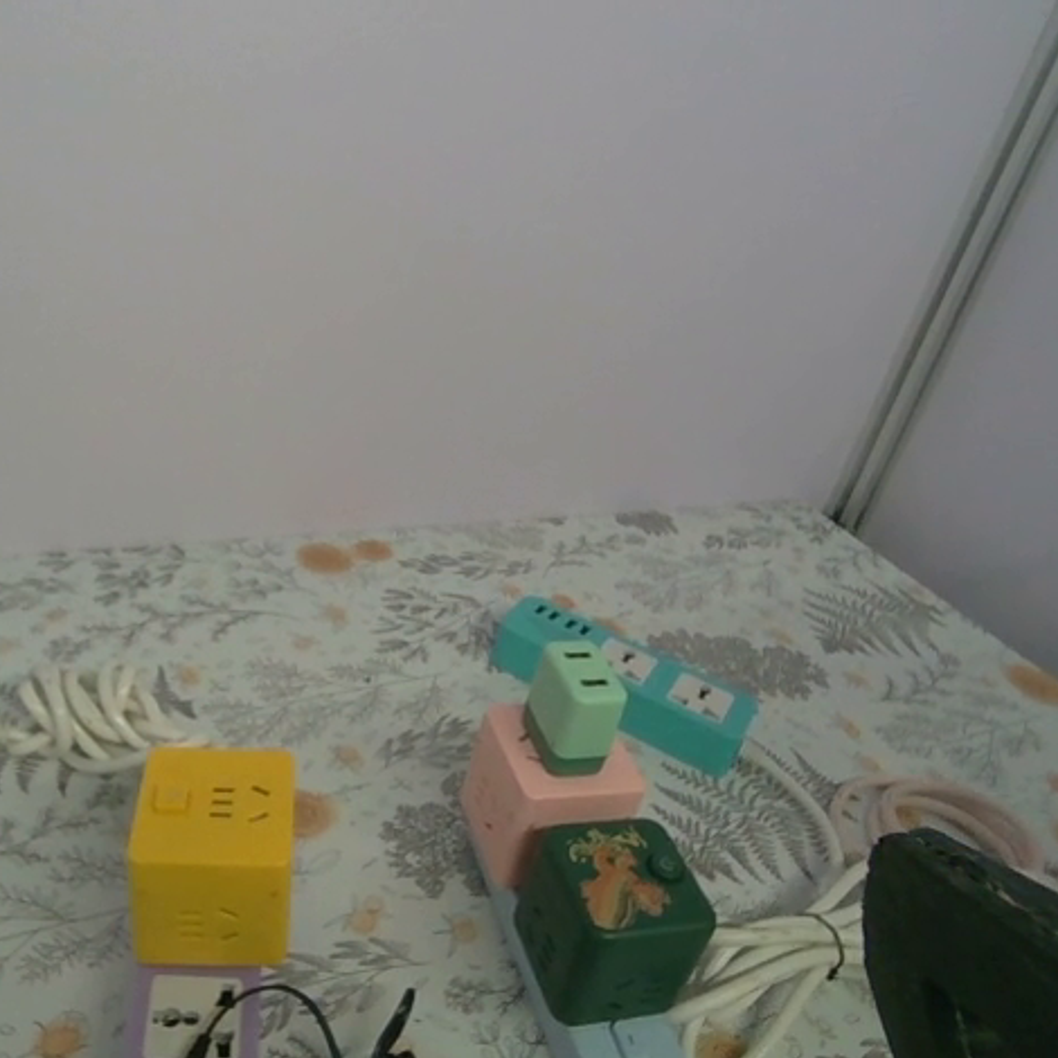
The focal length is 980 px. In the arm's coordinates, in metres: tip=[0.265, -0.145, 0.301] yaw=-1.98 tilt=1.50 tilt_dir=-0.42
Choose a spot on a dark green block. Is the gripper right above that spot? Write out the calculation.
Dark green block: pixel (615, 921)
Where the gripper would land: below the image
Error right in the image ≈ 0.120 m
Error up in the image ≈ 0.179 m
Image right, in the arm's axes = (cos(yaw), sin(yaw)) = (cos(-1.98), sin(-1.98)) = (-0.398, -0.917)
Image up, in the arm's axes = (-sin(yaw), cos(yaw)) = (0.917, -0.398)
Move = error right · image right + error up · image up = 0.120 · (-0.398, -0.917) + 0.179 · (0.917, -0.398) = (0.116, -0.181) m
Goal = tip + move = (0.265, -0.145) + (0.116, -0.181) = (0.381, -0.326) m
Length of the move = √(0.116² + (-0.181)²) = 0.215 m
Lined up (within 0.02 m)? 0.215 ≥ 0.02, so no
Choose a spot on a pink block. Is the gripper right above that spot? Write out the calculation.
Pink block: pixel (516, 800)
Where the gripper would land: below the image
Error right in the image ≈ 0.090 m
Error up in the image ≈ 0.243 m
Image right, in the arm's axes = (cos(yaw), sin(yaw)) = (cos(-1.98), sin(-1.98)) = (-0.398, -0.917)
Image up, in the arm's axes = (-sin(yaw), cos(yaw)) = (0.917, -0.398)
Move = error right · image right + error up · image up = 0.090 · (-0.398, -0.917) + 0.243 · (0.917, -0.398) = (0.187, -0.179) m
Goal = tip + move = (0.265, -0.145) + (0.187, -0.179) = (0.452, -0.324) m
Length of the move = √(0.187² + (-0.179)²) = 0.259 m
Lined up (within 0.02 m)? 0.259 ≥ 0.02, so no
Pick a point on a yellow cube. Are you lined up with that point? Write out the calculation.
Yellow cube: pixel (210, 834)
Where the gripper would land: below the image
Error right in the image ≈ -0.034 m
Error up in the image ≈ 0.190 m
Image right, in the arm's axes = (cos(yaw), sin(yaw)) = (cos(-1.98), sin(-1.98)) = (-0.398, -0.917)
Image up, in the arm's axes = (-sin(yaw), cos(yaw)) = (0.917, -0.398)
Move = error right · image right + error up · image up = -0.034 · (-0.398, -0.917) + 0.190 · (0.917, -0.398) = (0.188, -0.044) m
Goal = tip + move = (0.265, -0.145) + (0.188, -0.044) = (0.453, -0.189) m
Length of the move = √(0.188² + (-0.044)²) = 0.193 m
Lined up (within 0.02 m)? 0.193 ≥ 0.02, so no
